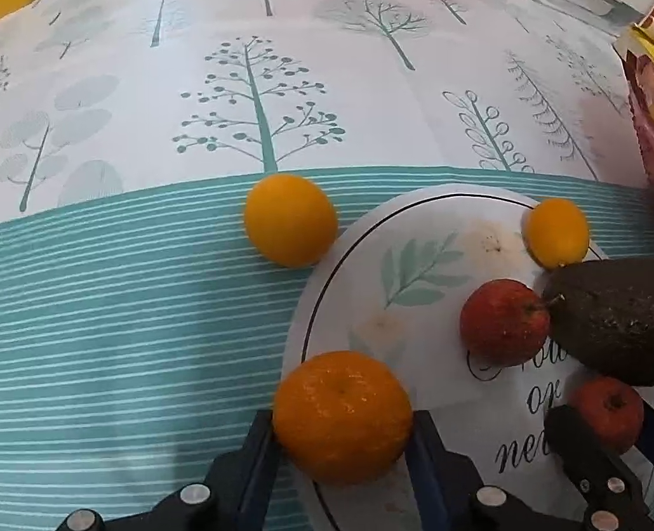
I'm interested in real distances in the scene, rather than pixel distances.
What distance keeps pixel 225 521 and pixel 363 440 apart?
1.63 inches

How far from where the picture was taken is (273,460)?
0.098 meters

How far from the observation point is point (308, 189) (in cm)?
13.6

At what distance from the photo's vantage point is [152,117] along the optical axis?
182mm

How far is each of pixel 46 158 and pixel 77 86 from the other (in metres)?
0.064

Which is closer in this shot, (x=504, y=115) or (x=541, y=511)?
(x=541, y=511)

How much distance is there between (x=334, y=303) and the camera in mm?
146

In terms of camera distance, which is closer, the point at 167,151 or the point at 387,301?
the point at 387,301

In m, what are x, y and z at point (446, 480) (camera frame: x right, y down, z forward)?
(0.028, 0.049, 0.077)

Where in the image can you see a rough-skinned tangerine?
[343,417]

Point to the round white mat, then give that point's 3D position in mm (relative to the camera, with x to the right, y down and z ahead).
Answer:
(403, 287), at (30, 9, 153)

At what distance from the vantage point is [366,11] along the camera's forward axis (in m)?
0.265

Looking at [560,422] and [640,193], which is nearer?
[560,422]

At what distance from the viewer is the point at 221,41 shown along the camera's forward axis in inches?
8.73

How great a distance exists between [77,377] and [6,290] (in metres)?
0.060

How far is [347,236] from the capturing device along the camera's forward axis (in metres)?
0.160

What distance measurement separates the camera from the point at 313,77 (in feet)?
0.687

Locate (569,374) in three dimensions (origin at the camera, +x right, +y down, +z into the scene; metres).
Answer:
(0.108, 0.045, 0.145)

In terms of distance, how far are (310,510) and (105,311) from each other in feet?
0.346
